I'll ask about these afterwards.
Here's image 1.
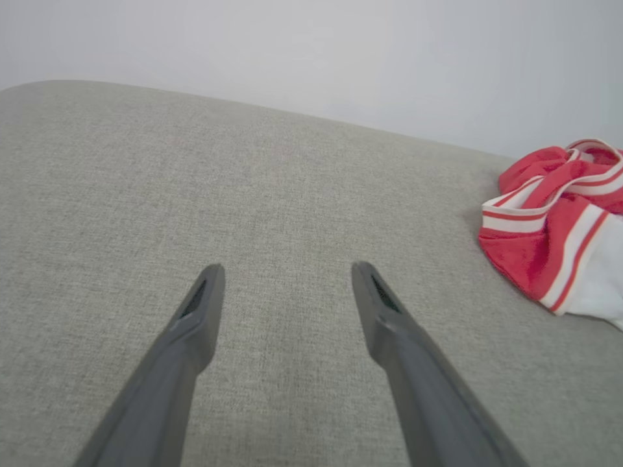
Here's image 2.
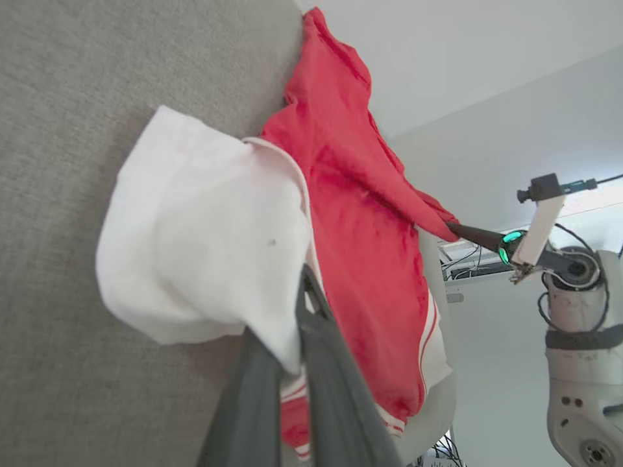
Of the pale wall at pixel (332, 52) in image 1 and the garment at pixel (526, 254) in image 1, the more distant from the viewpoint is the pale wall.
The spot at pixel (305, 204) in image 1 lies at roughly 24 centimeters from the camera.
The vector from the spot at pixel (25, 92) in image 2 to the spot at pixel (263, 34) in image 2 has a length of 17 centimeters.
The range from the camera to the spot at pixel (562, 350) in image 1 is 20 centimeters.
